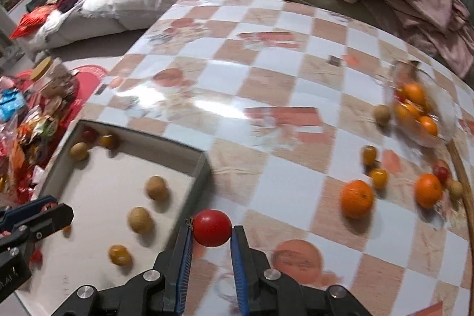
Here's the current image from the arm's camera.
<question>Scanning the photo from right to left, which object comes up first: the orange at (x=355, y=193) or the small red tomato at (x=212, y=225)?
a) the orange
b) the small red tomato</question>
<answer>a</answer>
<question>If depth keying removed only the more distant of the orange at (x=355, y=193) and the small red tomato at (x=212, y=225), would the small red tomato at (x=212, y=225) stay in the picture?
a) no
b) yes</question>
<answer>b</answer>
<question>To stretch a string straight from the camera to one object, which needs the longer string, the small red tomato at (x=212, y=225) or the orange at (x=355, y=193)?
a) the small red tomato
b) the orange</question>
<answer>b</answer>
